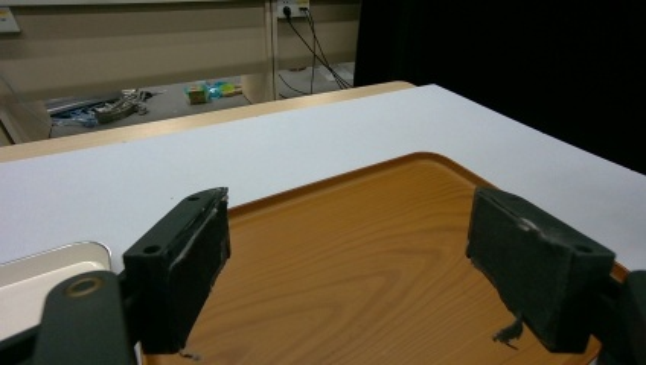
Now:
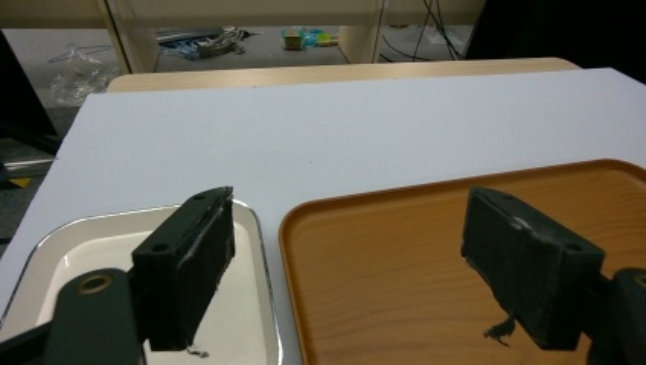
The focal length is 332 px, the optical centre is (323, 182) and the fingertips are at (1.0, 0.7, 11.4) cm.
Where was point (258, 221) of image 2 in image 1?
[109, 255]
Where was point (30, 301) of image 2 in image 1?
out of view
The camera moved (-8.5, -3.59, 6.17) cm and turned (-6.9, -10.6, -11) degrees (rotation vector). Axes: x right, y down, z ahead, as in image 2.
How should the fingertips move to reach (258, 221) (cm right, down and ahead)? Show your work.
Match in image 1: (109, 255)
Lens distortion: small
With the camera's turn undone = (109, 255) rotated by (6.9, 10.6, 11) degrees = (184, 177)
Parallax in x = 184 - 258 = -74 px
Pixels from centre = 184 - 323 = -139 px
Depth = (focal length · move right - pixels from centre · move ahead) / parallax = (332 · (-8.5) - (-139) · 6.17) / (-74) = (-2822 - (-857.63)) / (-74) = -1964.37 / (-74) = 26.5 cm
Right of the camera = (x - centre x) · depth / focal length = (258 - 323) · 26.5 / 332 = -5.2 cm
Down from the camera = (y - centre y) · depth / focal length = (221 - 182) · 26.5 / 332 = 3.1 cm
Offset = (right, down, depth) - fingertips = (-5.2, 3.1, 26.5) - (1.0, 0.7, 11.4) = (-6.2, 2.4, 15.1) cm
Between the fingers? no
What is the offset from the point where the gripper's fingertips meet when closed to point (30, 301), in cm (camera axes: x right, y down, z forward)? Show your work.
Match in image 1: out of view, so can't triangulate
Depth by eye ≈ 21.8 cm
Right of the camera ≈ -19.4 cm
Down from the camera ≈ 7.9 cm
Offset = (right, down, depth) - fingertips = (-19.4, 7.9, 21.8) - (1.0, 0.7, 11.4) = (-20.4, 7.2, 10.4) cm
Between the fingers? no
